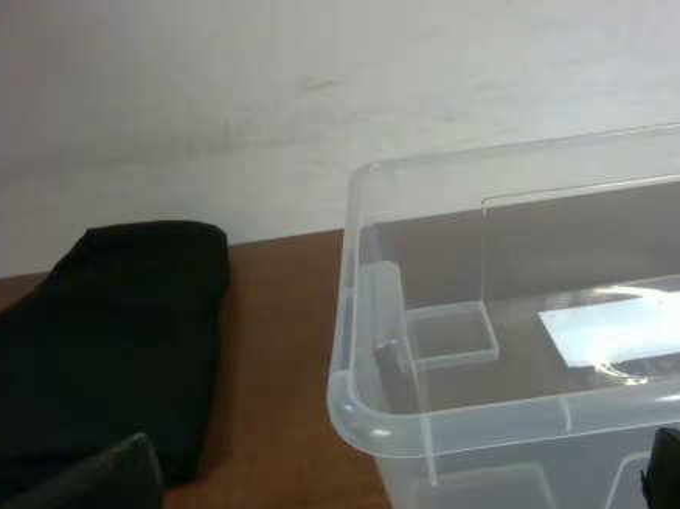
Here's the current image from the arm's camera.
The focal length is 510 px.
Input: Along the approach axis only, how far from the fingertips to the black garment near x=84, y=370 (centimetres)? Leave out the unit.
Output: 21.6
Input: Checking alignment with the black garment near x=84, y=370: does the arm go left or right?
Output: left
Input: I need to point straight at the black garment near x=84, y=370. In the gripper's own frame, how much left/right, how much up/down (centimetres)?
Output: left 22.7, down 13.9
